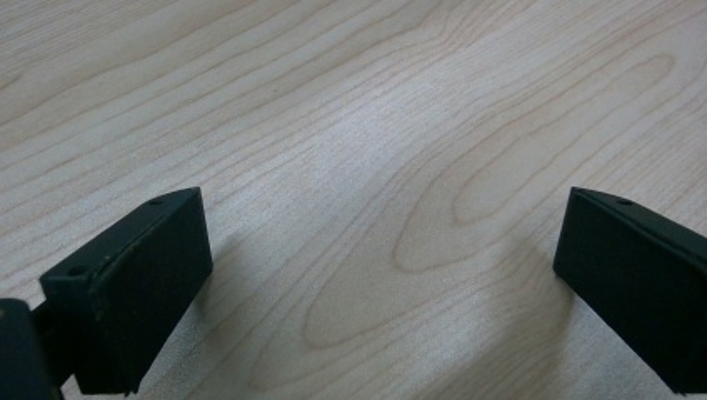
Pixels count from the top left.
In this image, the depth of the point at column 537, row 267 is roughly 10 centimetres.
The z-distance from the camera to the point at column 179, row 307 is 8 centimetres.
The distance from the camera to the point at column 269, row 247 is 10 centimetres.
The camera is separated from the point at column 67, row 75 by 13 centimetres.
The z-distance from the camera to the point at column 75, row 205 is 11 centimetres.
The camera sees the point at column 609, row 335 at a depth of 10 centimetres.
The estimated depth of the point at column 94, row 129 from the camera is 12 centimetres.
